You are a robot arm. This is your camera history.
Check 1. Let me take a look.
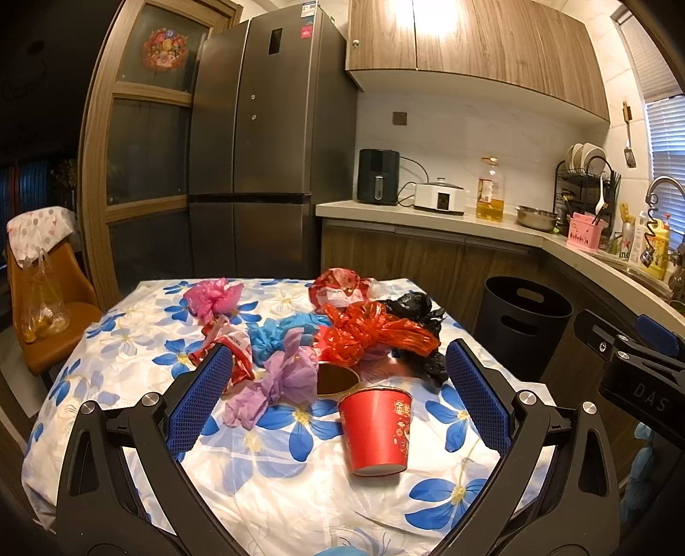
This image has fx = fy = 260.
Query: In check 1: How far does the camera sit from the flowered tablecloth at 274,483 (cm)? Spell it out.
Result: eighteen centimetres
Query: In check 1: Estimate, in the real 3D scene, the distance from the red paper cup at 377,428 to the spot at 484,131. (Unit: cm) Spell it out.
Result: one hundred sixty-four centimetres
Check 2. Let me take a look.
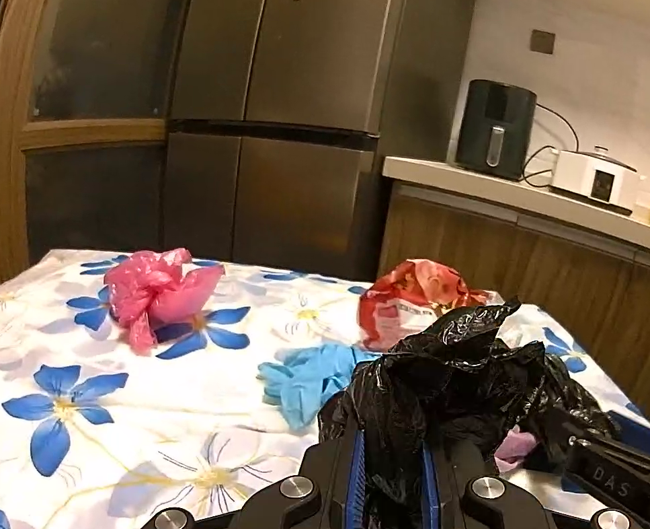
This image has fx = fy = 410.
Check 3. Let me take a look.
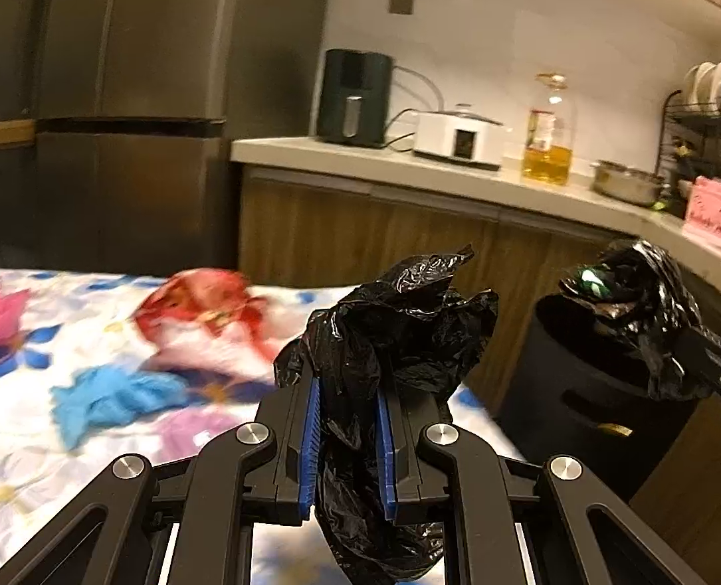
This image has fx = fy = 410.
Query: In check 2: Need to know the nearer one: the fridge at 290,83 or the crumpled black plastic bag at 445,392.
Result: the crumpled black plastic bag
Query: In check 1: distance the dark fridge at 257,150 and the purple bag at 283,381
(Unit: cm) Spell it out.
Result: one hundred centimetres
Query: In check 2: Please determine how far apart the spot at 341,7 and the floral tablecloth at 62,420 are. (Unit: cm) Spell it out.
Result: ninety-five centimetres
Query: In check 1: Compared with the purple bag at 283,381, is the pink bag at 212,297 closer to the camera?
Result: no
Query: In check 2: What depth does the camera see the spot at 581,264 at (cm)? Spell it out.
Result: eighty centimetres
